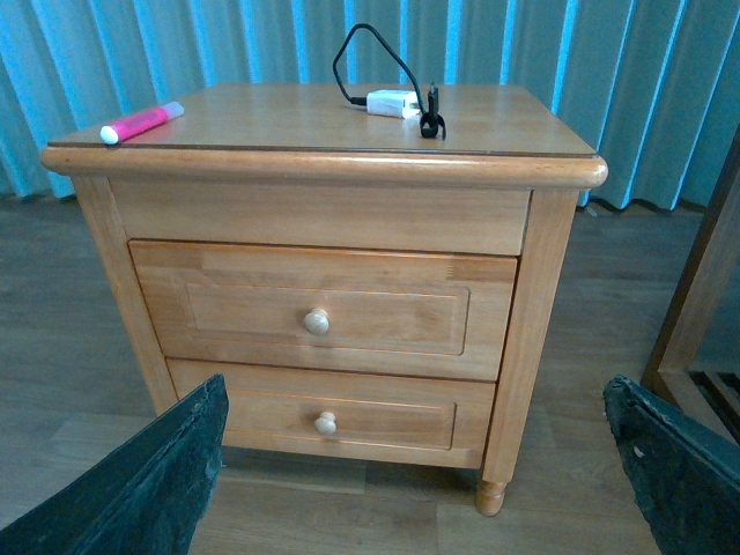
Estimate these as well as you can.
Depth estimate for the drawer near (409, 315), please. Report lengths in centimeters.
Approximately 45.1 centimeters.

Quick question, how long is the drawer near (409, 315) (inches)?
14.6 inches, roughly.

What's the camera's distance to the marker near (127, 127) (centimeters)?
About 41.5 centimeters from the camera.

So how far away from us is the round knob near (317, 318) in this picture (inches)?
Roughly 17.7 inches.

